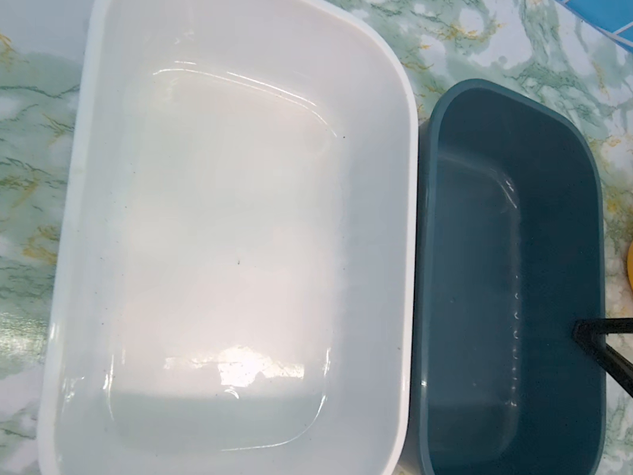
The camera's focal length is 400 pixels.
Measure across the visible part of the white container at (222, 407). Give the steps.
Physical span: about 16.1 cm
Opposite edges: (60, 240), (412, 282)
Span in the image = sqrt((412 - 60)^2 + (282 - 240)^2) = 354 px
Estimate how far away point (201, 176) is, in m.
0.234
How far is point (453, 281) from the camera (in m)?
0.309
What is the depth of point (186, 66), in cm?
23.2
